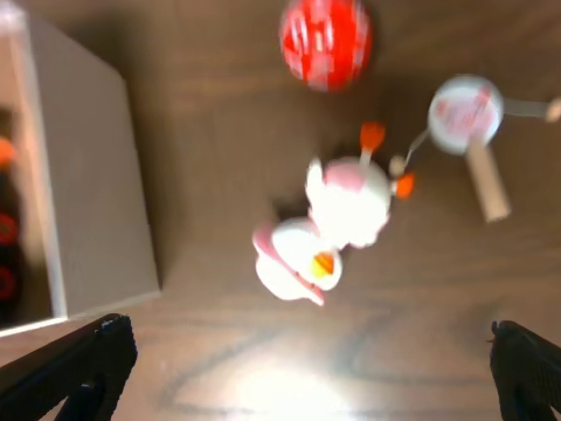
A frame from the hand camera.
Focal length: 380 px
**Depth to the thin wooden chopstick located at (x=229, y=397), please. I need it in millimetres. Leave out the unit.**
Can't see any thin wooden chopstick.

**The wooden handle located at (x=487, y=181) — depth in millimetres? Leave out the unit.**
251

**How much is the distance from pixel (x=270, y=145) to pixel (x=410, y=71) in millimetres? Leave out the unit.**
120

